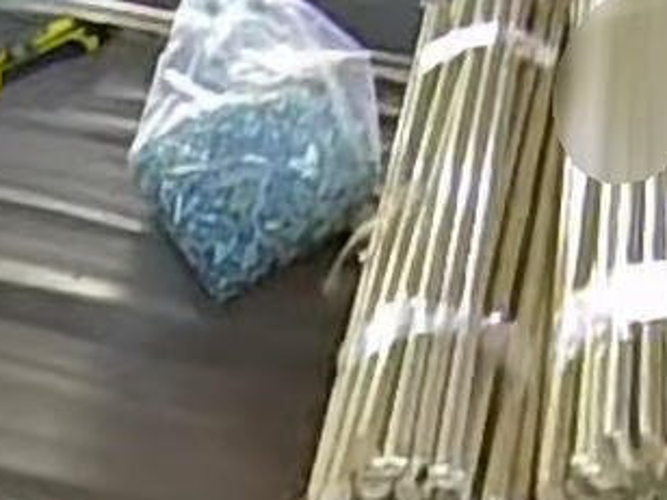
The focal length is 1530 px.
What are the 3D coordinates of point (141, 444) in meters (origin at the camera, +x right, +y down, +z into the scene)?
(-0.121, 0.123, 0.960)

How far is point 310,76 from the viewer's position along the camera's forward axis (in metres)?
1.152

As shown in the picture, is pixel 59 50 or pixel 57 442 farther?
pixel 59 50

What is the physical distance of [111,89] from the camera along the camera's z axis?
1.271 meters

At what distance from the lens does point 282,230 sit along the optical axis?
43.54 inches

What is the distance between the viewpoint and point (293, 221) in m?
1.112

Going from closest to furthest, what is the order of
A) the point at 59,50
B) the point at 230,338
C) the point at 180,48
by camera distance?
the point at 230,338 → the point at 180,48 → the point at 59,50

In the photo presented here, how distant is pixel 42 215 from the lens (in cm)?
113.2

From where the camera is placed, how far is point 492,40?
1242 mm

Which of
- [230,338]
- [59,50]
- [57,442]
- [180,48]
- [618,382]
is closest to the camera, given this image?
[618,382]

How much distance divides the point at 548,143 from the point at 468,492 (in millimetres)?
358

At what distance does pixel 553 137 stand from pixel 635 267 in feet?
0.713

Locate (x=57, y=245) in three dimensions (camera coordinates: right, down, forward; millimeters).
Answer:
(-201, -3, 1099)

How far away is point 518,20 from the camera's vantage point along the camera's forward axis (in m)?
1.265

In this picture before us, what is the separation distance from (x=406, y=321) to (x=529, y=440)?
0.399 feet

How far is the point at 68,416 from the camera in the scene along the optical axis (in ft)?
3.187

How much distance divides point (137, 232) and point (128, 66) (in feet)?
0.714

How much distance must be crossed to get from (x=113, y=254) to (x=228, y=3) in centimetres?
21.6

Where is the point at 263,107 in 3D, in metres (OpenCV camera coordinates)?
(-0.053, -0.108, 1.156)

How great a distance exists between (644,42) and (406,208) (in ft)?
0.736

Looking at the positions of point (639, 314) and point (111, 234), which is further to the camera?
point (111, 234)

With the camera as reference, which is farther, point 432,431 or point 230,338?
point 230,338

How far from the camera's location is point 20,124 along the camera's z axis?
4.010 feet
